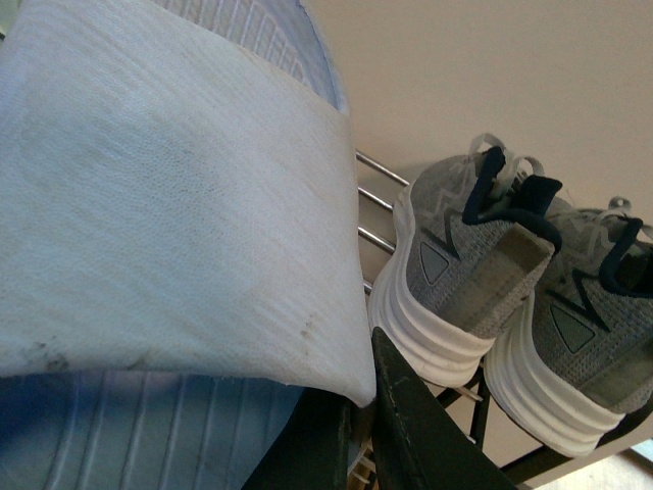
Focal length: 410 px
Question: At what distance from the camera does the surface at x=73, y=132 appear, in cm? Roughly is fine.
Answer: 6

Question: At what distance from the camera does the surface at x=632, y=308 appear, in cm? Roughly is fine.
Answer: 19

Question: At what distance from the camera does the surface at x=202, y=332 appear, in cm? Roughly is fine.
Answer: 6

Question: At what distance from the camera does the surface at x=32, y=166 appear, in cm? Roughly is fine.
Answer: 6

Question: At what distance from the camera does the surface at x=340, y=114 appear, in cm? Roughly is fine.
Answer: 11

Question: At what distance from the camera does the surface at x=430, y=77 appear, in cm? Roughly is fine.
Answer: 39

